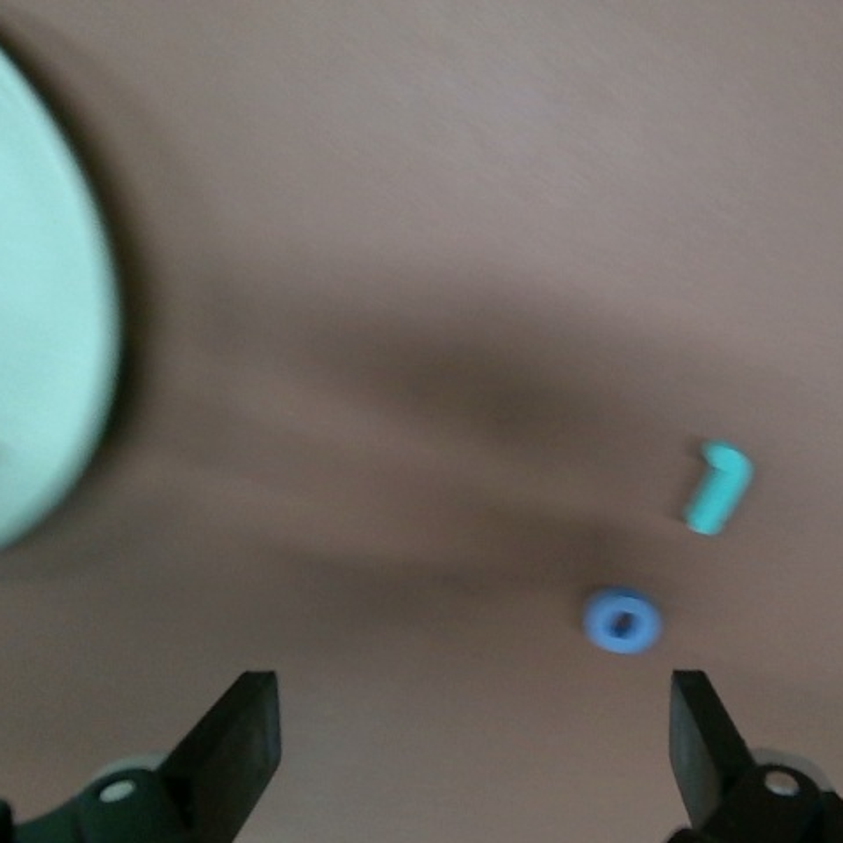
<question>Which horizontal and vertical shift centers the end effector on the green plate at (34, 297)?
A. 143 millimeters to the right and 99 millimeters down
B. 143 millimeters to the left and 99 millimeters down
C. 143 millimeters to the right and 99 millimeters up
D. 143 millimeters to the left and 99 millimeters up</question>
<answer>D</answer>
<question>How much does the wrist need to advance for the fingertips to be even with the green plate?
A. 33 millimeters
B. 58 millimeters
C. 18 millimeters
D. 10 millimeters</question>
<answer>B</answer>
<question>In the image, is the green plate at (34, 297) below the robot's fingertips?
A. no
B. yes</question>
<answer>A</answer>
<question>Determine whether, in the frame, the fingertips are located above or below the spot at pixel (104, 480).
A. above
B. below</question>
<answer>B</answer>
